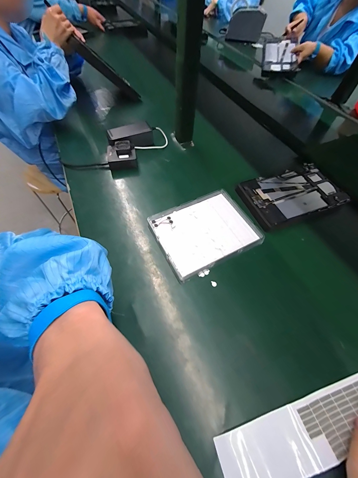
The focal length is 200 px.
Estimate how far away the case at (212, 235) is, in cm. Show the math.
Endpoints: (164, 255), (246, 214)
Physical span ≈ 20.7 cm
Apparent span = √((246 - 164)² + (255 - 214)²) = 92 px
Depth = focal length × physical span / apparent span = 200 × 20.7 / 92 = 45.0 cm
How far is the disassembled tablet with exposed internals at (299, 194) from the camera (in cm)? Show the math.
Endpoints: (235, 189), (349, 200)
Physical span ≈ 29.6 cm
Apparent span = √((349 - 235)² + (200 - 189)²) = 115 px
Depth = focal length × physical span / apparent span = 200 × 29.6 / 115 = 51.5 cm
